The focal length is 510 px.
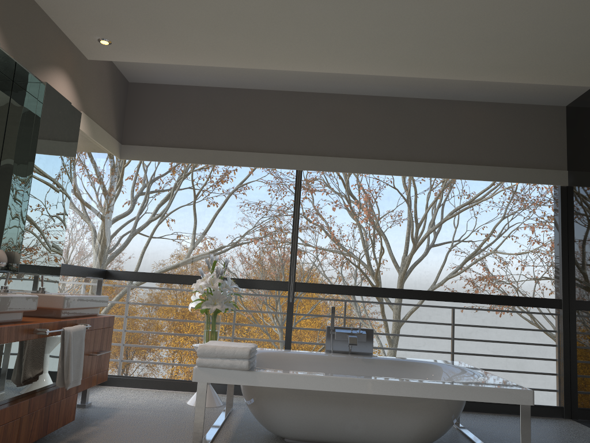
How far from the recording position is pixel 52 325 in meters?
2.96

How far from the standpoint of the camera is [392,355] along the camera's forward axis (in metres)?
17.0

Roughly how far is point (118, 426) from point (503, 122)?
14.3ft

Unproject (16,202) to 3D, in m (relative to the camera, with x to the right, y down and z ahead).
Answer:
(-1.88, -0.10, 3.45)

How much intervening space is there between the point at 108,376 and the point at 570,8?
15.5 feet

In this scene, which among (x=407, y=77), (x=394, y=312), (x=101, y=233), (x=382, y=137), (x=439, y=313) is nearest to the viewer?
(x=407, y=77)

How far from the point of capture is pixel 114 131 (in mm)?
4947

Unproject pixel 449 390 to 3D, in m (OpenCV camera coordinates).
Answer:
(0.88, 0.99, 2.92)

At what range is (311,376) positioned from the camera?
2939 mm

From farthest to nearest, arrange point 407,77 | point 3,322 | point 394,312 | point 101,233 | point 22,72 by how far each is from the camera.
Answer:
point 394,312
point 101,233
point 407,77
point 22,72
point 3,322

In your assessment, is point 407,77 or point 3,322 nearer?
point 3,322

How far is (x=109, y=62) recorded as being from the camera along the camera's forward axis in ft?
15.5

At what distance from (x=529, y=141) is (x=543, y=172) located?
0.34m

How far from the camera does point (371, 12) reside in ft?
10.9

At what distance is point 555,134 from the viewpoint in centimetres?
508

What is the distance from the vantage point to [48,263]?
12.3ft

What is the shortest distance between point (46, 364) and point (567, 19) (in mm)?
3840

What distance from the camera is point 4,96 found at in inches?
138

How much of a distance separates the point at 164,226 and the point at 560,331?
659 centimetres

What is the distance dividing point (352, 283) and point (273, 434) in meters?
3.27

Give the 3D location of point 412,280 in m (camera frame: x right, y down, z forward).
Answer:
(1.52, 0.82, 6.61)

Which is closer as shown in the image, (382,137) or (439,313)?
(382,137)

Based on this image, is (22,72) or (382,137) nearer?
(22,72)
